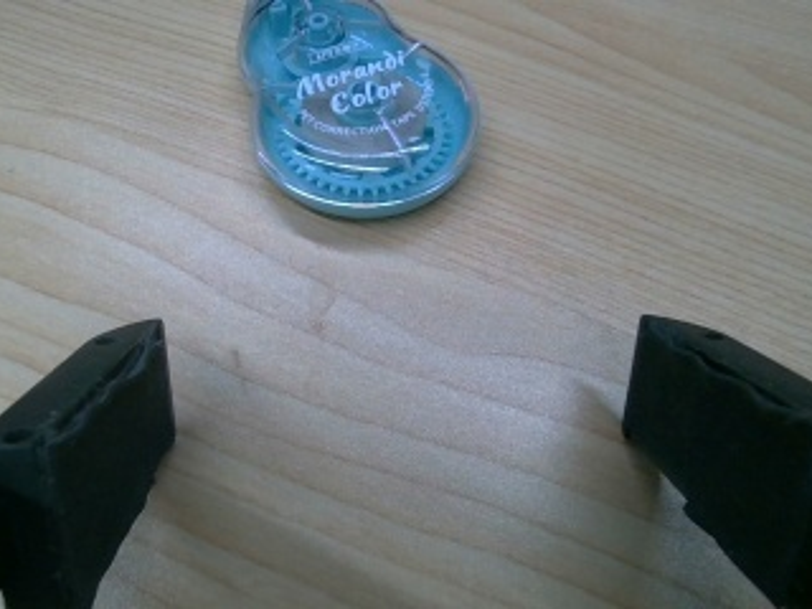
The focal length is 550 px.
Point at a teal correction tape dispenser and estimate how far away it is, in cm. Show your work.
Location: (366, 102)
Opposite edges: (255, 109), (475, 109)
Span in the image = 475 - 255 = 220 px
Real span ≈ 5.2 cm
Distance from the camera = focal length · real span / span in the image = 550 · 5.2 / 220 = 13.0 cm
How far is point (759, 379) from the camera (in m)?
0.064
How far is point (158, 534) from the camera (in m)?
0.092
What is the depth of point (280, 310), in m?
0.113
